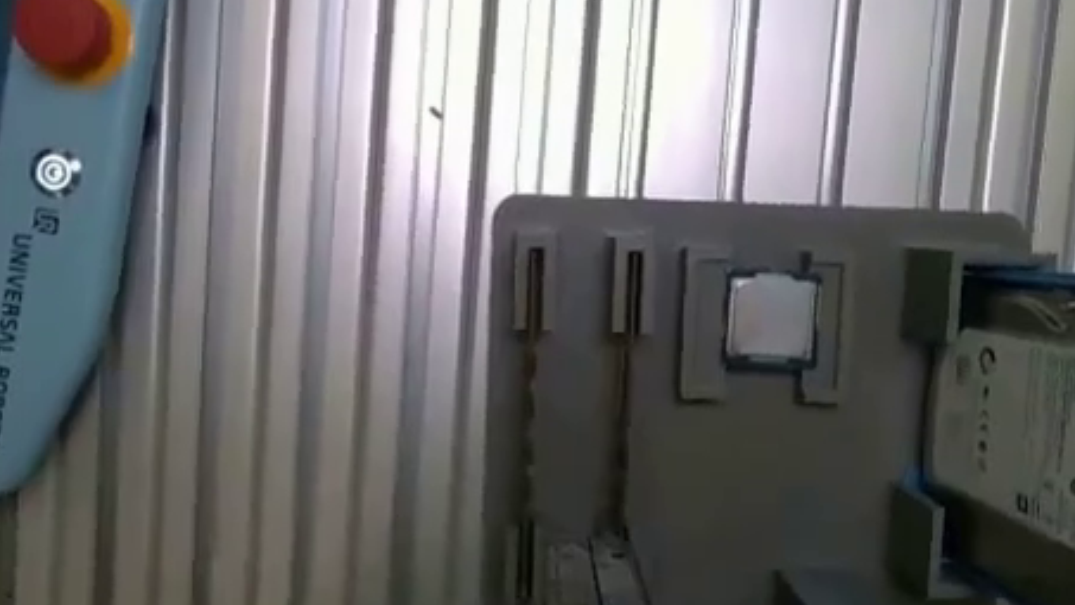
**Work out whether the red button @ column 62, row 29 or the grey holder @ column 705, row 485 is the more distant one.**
The grey holder is further.

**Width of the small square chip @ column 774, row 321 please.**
I'd put it at 3.4 centimeters.

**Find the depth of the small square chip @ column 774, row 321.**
Around 35.2 centimeters.

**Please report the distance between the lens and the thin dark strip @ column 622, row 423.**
Roughly 36.1 centimeters.

